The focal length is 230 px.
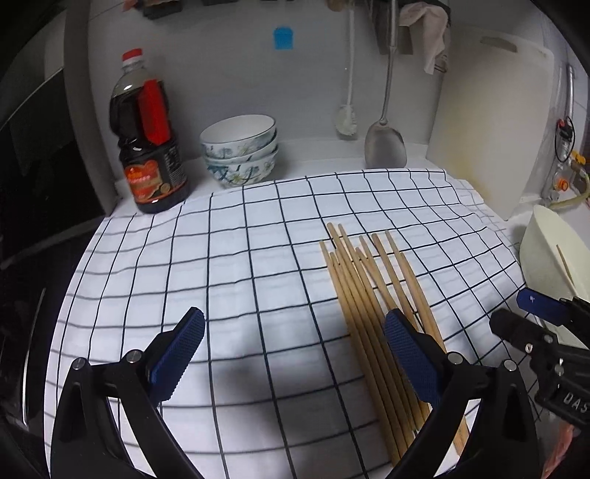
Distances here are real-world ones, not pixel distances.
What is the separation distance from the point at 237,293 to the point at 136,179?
9.06 inches

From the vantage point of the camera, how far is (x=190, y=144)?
14.00 inches

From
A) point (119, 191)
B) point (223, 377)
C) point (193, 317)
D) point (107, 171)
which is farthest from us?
point (119, 191)

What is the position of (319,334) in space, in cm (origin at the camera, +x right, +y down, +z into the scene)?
(2.1, 7.4, 17.9)

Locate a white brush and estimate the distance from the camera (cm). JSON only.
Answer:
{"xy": [347, 122], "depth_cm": 38.4}

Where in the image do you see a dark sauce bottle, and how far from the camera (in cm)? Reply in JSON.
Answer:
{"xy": [148, 140], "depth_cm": 24.1}

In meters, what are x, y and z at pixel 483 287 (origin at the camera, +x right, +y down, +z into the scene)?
(0.232, 0.051, 0.204)

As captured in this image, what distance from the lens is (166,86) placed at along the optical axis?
267 mm

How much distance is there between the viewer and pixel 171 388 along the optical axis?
0.07 metres

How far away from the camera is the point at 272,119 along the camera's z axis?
0.30m

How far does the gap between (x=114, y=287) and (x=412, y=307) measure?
0.33m

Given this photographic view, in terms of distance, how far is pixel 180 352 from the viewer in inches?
3.07

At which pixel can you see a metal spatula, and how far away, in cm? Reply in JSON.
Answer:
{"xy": [385, 144], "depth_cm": 34.8}

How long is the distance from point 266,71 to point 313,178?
0.701ft

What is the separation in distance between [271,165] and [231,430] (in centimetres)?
32.6

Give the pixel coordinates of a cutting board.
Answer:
(490, 122)

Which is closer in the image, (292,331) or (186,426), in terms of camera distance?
(186,426)

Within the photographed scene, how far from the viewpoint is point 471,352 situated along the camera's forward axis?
0.493ft

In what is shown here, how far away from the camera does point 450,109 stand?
358mm

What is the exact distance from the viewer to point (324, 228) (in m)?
0.28

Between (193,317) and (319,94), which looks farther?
(319,94)
